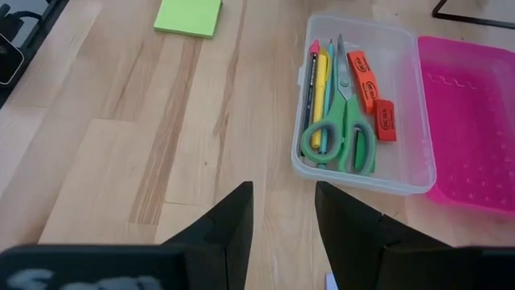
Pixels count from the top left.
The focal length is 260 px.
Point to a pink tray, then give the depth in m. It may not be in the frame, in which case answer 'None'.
<475, 121>, 0.316 m
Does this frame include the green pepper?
no
